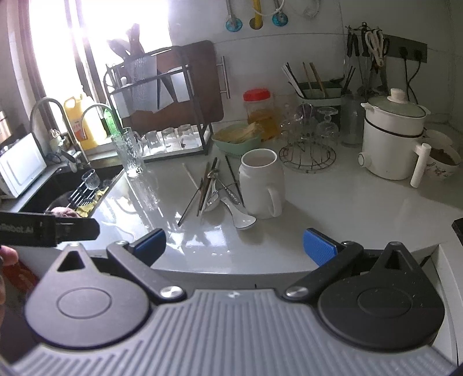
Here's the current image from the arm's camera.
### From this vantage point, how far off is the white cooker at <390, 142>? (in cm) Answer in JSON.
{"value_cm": 38.2}

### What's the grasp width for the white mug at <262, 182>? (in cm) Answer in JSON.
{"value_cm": 8.4}

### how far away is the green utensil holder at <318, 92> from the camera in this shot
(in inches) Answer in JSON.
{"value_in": 24.1}

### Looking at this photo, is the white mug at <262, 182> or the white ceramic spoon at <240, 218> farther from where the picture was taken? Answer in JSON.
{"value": "white ceramic spoon"}

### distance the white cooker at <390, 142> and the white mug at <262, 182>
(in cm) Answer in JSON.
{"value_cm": 31.4}

